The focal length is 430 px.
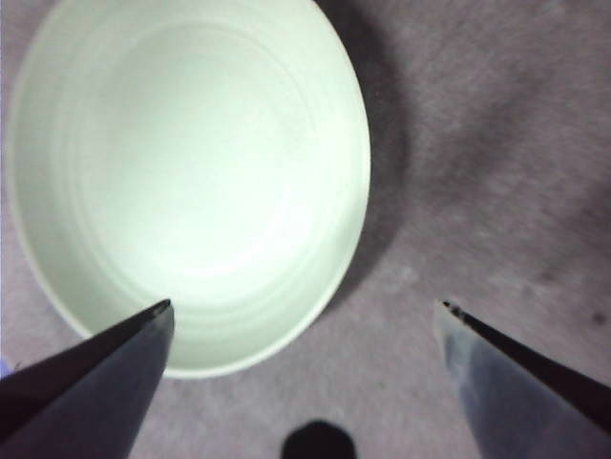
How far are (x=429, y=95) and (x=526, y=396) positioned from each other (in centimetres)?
12.9

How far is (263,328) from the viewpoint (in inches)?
7.92

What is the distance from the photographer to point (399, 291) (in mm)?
194

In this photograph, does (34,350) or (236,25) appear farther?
(34,350)

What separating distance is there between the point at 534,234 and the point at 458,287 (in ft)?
0.120

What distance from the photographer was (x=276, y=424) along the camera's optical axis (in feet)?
0.726

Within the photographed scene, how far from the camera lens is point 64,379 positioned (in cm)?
8.3

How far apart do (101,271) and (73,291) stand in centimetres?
1.7

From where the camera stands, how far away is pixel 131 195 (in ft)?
0.771

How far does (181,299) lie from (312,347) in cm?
7.5

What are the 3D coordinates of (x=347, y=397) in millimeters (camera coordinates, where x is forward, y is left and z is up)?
(207, -16, -81)

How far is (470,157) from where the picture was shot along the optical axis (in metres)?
0.179

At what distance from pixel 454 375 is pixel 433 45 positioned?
0.131 metres

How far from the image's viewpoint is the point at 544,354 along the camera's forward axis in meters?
0.177

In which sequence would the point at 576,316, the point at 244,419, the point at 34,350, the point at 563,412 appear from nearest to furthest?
the point at 563,412, the point at 576,316, the point at 244,419, the point at 34,350

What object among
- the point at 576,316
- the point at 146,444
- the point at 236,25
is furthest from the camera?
the point at 146,444

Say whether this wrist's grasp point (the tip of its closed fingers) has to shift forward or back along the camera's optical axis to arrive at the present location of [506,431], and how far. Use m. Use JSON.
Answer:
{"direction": "back", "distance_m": 0.035}

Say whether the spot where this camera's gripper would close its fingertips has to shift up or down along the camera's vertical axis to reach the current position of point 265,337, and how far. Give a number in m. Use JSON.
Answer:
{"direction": "down", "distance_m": 0.024}

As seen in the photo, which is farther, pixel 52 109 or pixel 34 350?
pixel 34 350

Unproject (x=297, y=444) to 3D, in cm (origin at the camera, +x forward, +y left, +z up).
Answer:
(21.9, 0.8, -10.9)

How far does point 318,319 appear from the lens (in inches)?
8.20

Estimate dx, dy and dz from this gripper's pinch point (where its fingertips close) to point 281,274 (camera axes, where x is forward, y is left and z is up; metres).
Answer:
(0.075, 0.015, 0.003)

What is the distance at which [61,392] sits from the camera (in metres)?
0.078

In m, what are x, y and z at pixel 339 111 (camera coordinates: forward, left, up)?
(0.182, -0.011, 0.049)

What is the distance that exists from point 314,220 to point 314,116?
0.156 feet

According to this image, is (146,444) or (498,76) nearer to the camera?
(498,76)

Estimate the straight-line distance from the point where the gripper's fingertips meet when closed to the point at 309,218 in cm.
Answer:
7.5
